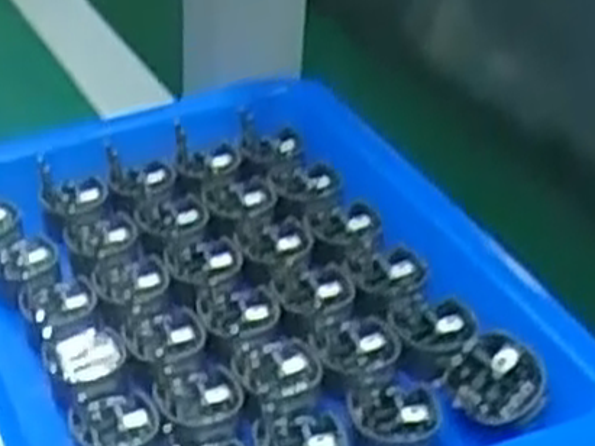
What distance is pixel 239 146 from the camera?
1.454 ft

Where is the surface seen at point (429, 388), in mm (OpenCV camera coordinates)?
(37, 48, 343)

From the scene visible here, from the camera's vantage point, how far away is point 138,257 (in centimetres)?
38.9

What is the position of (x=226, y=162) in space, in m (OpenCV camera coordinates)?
(-0.027, -0.023, 0.438)

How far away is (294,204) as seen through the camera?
1.352 feet

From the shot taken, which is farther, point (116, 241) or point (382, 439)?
point (116, 241)

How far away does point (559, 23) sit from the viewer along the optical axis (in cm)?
140.7

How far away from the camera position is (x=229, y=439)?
32.0cm

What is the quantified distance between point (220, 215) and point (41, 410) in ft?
0.347

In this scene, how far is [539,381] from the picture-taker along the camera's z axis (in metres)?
0.336

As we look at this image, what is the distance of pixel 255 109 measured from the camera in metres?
0.449

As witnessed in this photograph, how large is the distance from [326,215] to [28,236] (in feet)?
0.348

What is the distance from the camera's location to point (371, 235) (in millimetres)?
406

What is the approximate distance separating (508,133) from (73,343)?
1197 mm

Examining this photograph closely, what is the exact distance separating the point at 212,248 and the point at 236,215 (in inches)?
0.80

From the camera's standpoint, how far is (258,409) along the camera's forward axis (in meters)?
0.331

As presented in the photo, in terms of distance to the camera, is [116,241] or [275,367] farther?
[116,241]

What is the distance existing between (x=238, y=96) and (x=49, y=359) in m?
0.147

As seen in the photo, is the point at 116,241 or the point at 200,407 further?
the point at 116,241

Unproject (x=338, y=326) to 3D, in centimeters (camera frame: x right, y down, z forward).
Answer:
(1.2, 3.2, 36.2)

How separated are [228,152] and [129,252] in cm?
7.1
